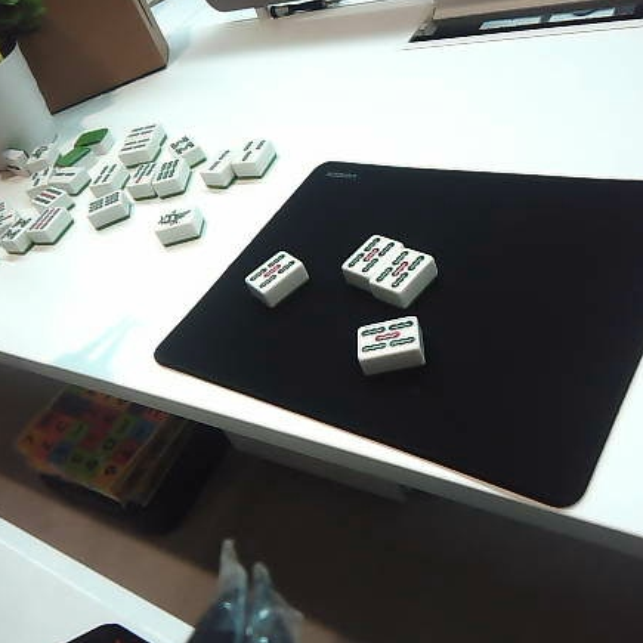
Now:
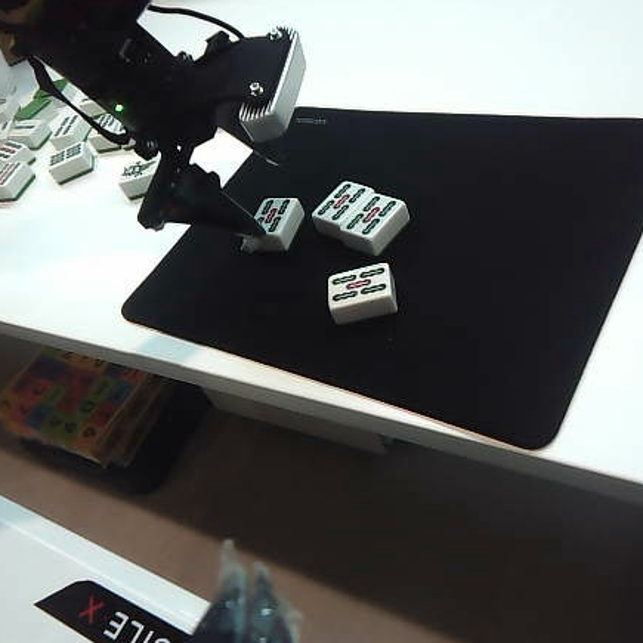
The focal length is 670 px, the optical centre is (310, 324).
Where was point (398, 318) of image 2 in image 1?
[426, 371]
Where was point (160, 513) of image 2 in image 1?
[177, 555]
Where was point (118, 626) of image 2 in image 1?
out of view
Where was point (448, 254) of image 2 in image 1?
[475, 309]
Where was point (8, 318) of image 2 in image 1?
[43, 359]
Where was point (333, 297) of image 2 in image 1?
[362, 348]
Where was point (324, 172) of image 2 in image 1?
[355, 227]
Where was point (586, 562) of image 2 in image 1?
[610, 621]
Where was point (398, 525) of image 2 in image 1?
[417, 576]
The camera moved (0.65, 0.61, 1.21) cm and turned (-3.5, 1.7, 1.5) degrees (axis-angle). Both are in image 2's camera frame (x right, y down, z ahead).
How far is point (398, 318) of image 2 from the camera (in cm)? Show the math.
Match in image 1: (426, 371)
Lens distortion: small
Without the rotation = (426, 371) rotated by (3.5, -1.7, -1.5) degrees = (406, 327)
Parallax in y = 327 − 318 = 9 px, too small to triangulate
Depth by eye ≈ 45.8 cm
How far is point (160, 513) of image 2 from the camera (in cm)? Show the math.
Match in image 1: (177, 555)
Lens distortion: small
Without the rotation = (177, 555) rotated by (3.5, -1.7, -1.5) degrees = (164, 515)
Parallax in x = 164 − 160 = 4 px, too small to triangulate
Depth by eye ≈ 134.9 cm
